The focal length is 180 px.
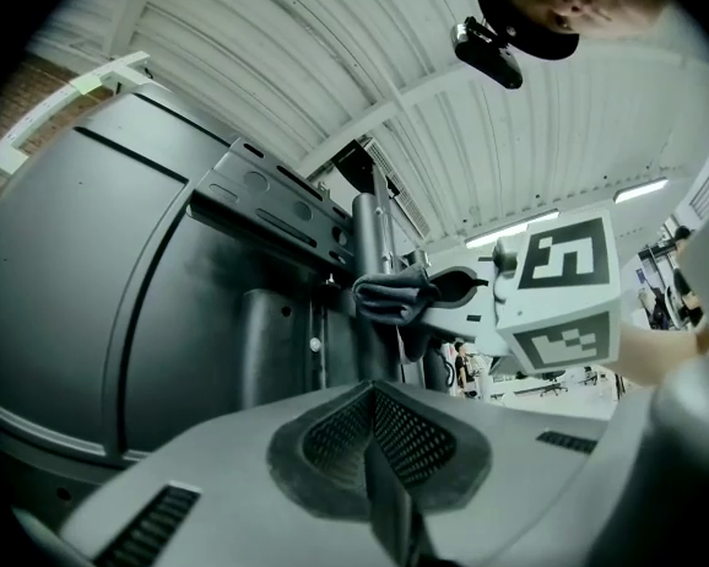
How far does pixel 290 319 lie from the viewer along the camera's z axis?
226 millimetres

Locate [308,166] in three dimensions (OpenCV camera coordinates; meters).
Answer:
(-0.393, -0.978, 1.402)

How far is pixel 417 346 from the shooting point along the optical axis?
7.87 inches

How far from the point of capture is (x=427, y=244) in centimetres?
256.1

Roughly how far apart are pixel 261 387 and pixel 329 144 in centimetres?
157.8

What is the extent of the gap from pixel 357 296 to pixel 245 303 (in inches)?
5.46

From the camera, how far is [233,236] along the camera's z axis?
0.170m

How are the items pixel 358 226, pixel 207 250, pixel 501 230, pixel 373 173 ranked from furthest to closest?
pixel 501 230 > pixel 373 173 > pixel 358 226 > pixel 207 250

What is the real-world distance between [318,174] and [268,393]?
1729 millimetres

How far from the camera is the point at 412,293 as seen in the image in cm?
14.8

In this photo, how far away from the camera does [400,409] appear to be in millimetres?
77

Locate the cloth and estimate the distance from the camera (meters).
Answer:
[393, 296], 0.159 meters

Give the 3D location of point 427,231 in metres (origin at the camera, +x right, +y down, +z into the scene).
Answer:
(0.825, -0.603, 1.986)

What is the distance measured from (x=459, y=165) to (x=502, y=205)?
869mm

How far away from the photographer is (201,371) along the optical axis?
15.2 cm

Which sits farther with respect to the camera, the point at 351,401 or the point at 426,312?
the point at 426,312

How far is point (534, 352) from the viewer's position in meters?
0.079

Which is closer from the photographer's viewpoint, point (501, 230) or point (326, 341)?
point (326, 341)
